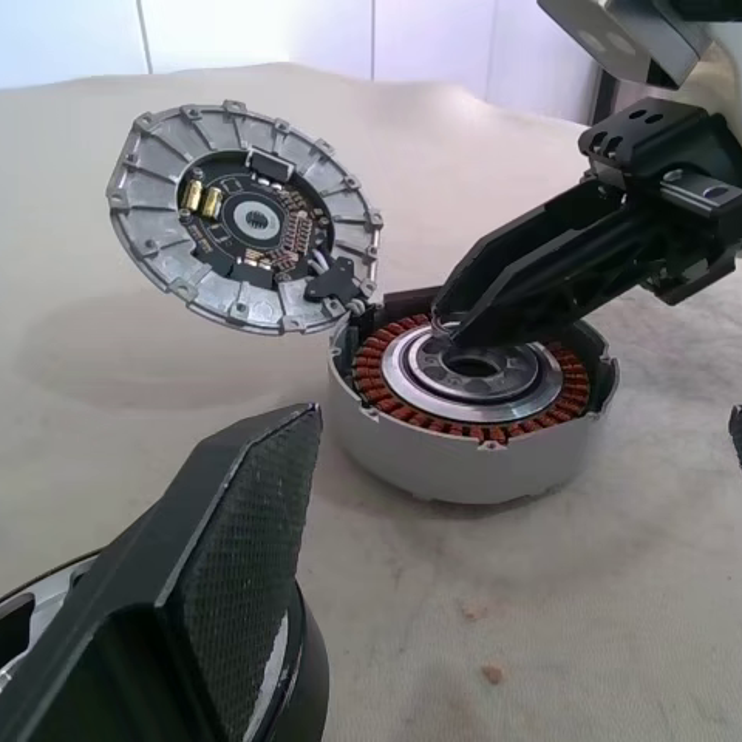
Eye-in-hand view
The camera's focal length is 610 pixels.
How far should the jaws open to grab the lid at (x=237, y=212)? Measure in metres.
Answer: around 0.076 metres
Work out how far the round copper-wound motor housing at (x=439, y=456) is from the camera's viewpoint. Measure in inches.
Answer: around 6.2 inches
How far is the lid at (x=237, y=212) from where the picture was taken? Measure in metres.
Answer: around 0.176 metres
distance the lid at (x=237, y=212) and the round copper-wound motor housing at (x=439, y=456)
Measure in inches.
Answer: around 3.6 inches
